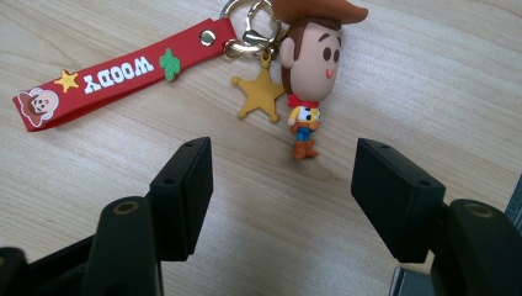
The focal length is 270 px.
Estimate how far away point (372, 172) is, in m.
0.087
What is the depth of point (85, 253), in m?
0.064
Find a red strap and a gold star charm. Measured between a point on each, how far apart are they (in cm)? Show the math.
Red strap: at (85, 89), depth ≈ 12.3 cm
Gold star charm: at (264, 91), depth ≈ 13.0 cm
Gap in the image plane ≈ 8.3 cm
Depth gap = 13.0 − 12.3 = 0.7 cm
Straight-line distance = √(gap in the image plane² + depth gap²) = √(8.3² + 0.7²) = 8.3 cm
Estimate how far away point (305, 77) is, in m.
0.110
